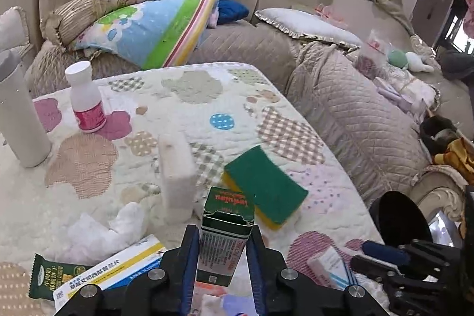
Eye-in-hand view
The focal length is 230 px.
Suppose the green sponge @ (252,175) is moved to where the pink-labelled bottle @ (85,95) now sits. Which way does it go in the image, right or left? left
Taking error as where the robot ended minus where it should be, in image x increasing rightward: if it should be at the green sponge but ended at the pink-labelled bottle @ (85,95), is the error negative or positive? negative
